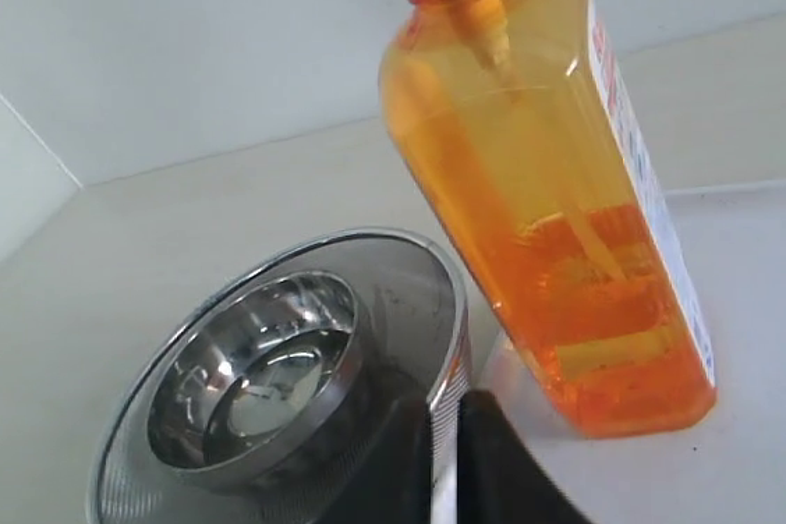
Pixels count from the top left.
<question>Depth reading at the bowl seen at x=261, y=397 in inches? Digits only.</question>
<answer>16.2</answer>
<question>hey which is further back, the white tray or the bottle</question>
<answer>white tray</answer>
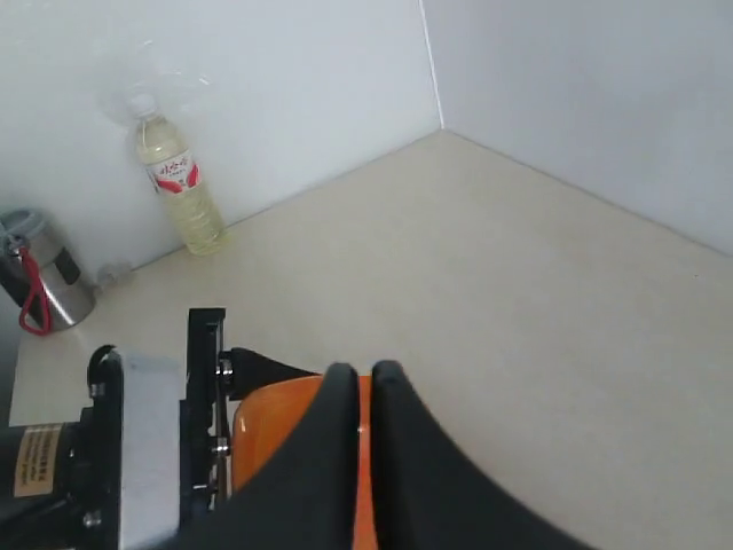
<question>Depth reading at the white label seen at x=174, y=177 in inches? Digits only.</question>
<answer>29.0</answer>
